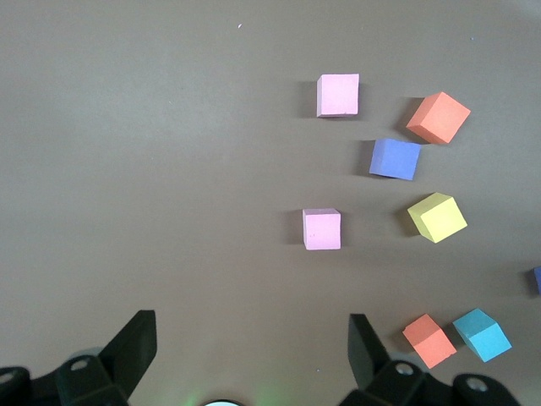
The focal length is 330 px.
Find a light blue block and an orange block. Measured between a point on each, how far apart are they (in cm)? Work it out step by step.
Light blue block: pixel (482, 333), depth ≈ 60.6 cm
Orange block: pixel (428, 340), depth ≈ 61.0 cm
Difference across the image ≈ 9.9 cm
Depth difference = 61.0 - 60.6 = 0.4 cm
Total distance = √(difference across the image² + depth difference²) = √(9.9² + 0.4²) = 9.9 cm
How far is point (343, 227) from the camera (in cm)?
63.1
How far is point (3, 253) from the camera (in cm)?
64.1
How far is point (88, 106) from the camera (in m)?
0.59
